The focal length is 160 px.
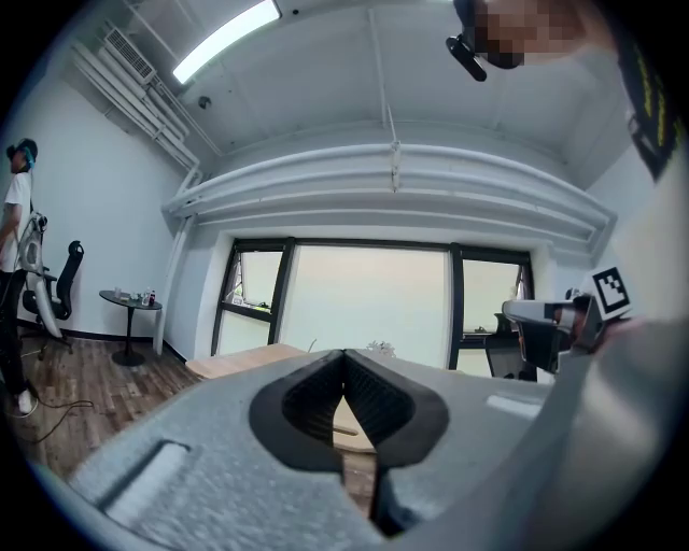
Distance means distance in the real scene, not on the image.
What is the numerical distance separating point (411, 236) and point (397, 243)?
0.17m

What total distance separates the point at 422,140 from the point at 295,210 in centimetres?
147.2

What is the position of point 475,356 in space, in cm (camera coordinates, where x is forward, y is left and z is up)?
(113.6, -115.6, -74.3)

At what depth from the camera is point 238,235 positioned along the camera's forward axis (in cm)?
179.7

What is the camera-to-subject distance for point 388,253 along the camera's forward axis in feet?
5.14

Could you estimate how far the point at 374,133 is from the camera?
55.16 inches

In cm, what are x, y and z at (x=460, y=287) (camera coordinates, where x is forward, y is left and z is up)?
(126.1, -100.7, -12.3)

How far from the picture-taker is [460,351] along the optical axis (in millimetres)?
1150

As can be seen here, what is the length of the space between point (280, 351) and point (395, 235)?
1314 mm

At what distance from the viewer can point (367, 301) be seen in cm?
149.1

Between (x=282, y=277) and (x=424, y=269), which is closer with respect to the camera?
(x=424, y=269)

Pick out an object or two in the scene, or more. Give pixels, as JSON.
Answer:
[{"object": "long ceiling lamp", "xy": [225, 38]}]

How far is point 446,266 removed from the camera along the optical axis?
141.4 centimetres

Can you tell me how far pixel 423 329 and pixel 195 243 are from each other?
2978mm

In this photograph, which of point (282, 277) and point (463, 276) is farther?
point (282, 277)

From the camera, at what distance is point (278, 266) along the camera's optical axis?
1822 millimetres

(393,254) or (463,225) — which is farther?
(393,254)

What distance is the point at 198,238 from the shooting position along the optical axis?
179.0 cm
